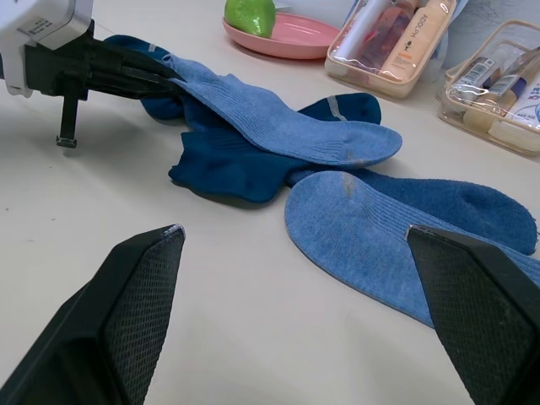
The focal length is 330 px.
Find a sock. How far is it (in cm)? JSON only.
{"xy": [343, 143], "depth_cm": 27.2}
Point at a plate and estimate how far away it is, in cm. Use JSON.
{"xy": [291, 29], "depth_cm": 54.2}
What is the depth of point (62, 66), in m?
0.208
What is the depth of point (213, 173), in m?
0.239
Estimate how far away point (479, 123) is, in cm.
34.8
